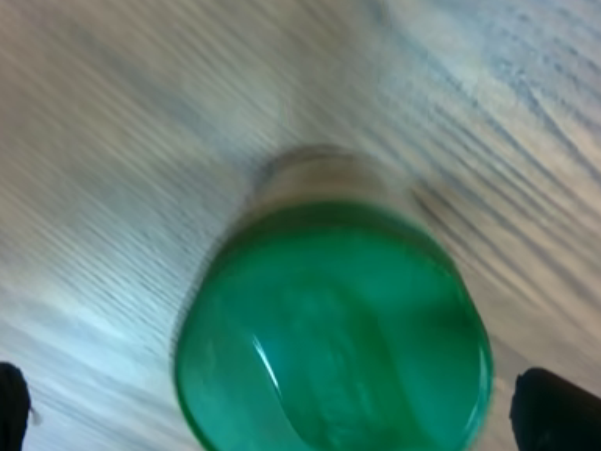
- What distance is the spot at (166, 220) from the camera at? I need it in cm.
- Around 18.6 centimetres.
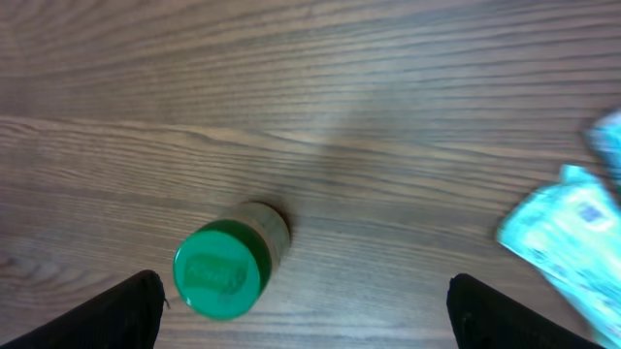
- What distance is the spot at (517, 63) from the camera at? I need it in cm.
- Around 23.6 centimetres.
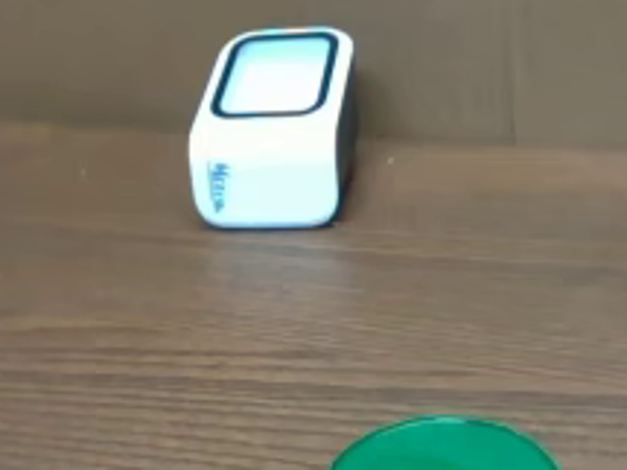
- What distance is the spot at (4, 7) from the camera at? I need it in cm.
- Around 78.0 centimetres.
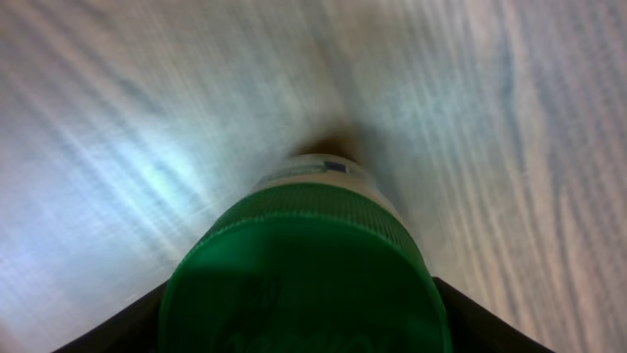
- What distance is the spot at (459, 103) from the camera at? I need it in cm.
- Around 14.5 centimetres.
